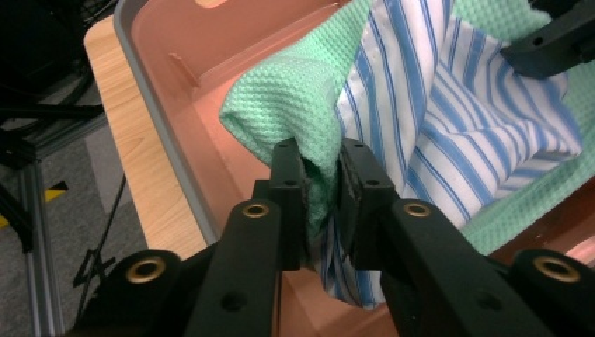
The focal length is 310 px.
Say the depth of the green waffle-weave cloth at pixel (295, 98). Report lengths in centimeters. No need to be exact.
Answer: approximately 10cm
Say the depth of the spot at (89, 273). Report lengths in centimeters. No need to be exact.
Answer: approximately 100cm
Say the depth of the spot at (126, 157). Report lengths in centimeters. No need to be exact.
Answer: approximately 26cm
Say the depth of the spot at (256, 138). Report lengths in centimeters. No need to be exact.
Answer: approximately 11cm
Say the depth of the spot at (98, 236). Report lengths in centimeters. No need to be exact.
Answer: approximately 105cm
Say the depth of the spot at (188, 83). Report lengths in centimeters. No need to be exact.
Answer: approximately 26cm
